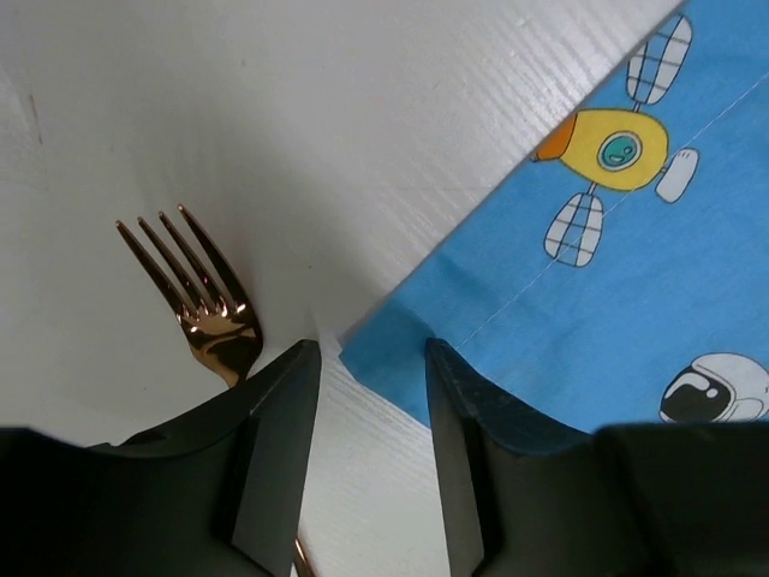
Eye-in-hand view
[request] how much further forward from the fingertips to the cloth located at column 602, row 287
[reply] 1.1 cm
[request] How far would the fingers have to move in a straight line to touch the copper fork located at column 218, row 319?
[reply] 4.7 cm
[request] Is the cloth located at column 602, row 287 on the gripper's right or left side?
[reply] right
